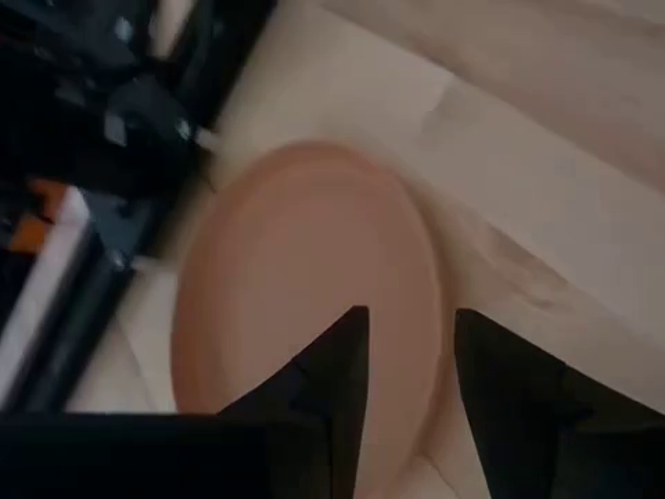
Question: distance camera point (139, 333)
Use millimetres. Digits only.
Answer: 335

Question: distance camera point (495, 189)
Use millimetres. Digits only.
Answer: 166

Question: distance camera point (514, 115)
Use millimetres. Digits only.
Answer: 166

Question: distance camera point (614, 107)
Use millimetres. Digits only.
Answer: 142

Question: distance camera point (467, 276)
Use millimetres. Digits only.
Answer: 169

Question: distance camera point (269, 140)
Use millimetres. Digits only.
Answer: 266

